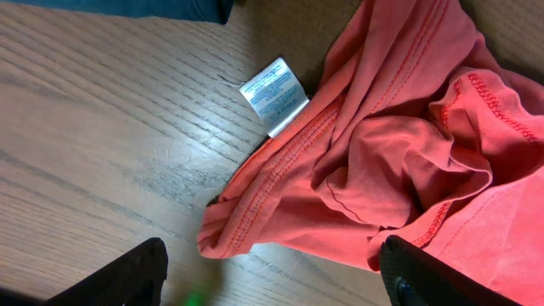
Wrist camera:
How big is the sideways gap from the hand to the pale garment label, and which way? Right by 0.1 centimeters.
